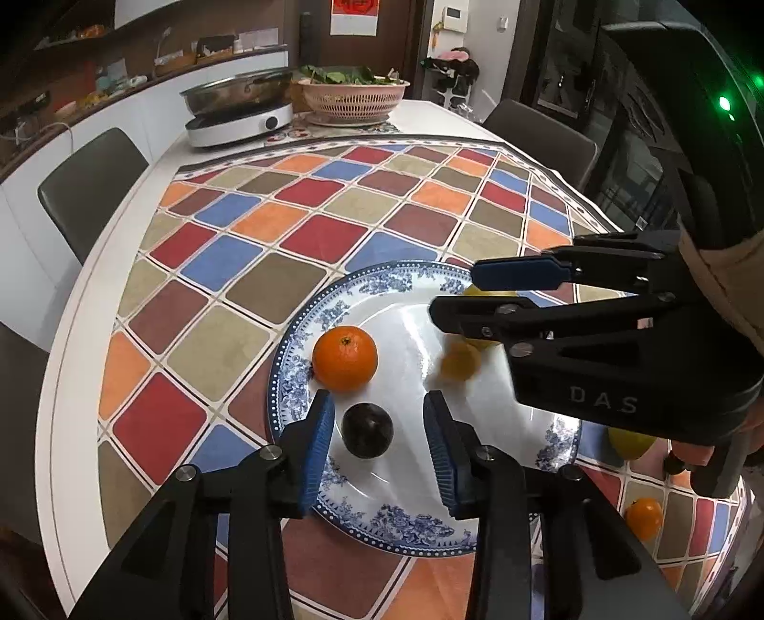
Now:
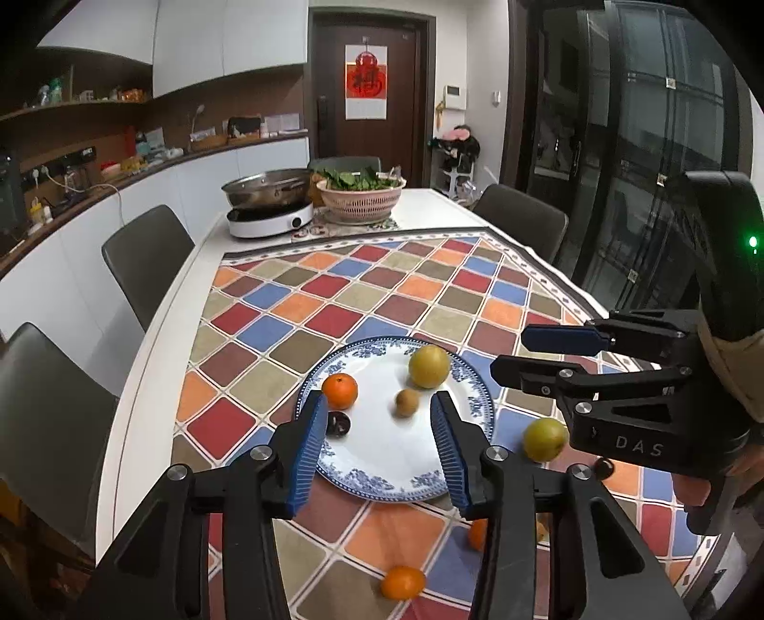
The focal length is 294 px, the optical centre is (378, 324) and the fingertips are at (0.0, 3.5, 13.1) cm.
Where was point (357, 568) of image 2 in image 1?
out of view
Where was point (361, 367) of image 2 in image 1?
[376, 312]
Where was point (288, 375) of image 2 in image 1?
[254, 327]
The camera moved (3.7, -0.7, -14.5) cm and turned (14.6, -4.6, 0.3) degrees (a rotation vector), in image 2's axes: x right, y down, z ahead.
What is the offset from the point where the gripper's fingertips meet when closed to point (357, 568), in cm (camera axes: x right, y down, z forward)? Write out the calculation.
Same point in image 1: out of view, so can't triangulate
Depth by eye ≈ 18.4 cm
Right of the camera ≈ -1.8 cm
Down from the camera ≈ 20.6 cm
From the fingertips = (right, down, depth) - fingertips = (-1.8, 20.6, 18.4) - (0.0, 3.5, 13.1) = (-1.8, 17.1, 5.3) cm
Between the fingers? no
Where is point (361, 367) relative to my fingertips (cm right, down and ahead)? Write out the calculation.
Same point in image 1: (376, 312)
Lens distortion: small
Without the rotation = (376, 312) rotated by (-14.6, 4.6, -0.3) degrees = (400, 388)
Shift in x = 400 - 361 = 39 px
Pixels from centre = 400 - 378 = 22 px
Depth = (focal length * move right - pixels from centre * move ahead) / shift = (294 * 3.7 - 22 * (-14.5)) / 39 = (1087.8 - (-319)) / 39 = 1406.8 / 39 = 36.1 cm
Right of the camera = (x - centre x) * depth / focal length = (361 - 378) * 36.1 / 294 = -2.1 cm
Down from the camera = (y - centre y) * depth / focal length = (367 - 324) * 36.1 / 294 = 5.3 cm
From the fingertips = (right, down, depth) - fingertips = (-2.1, 5.3, 36.1) - (0.0, 3.5, 13.1) = (-2.1, 1.8, 23.0) cm
Between the fingers? no
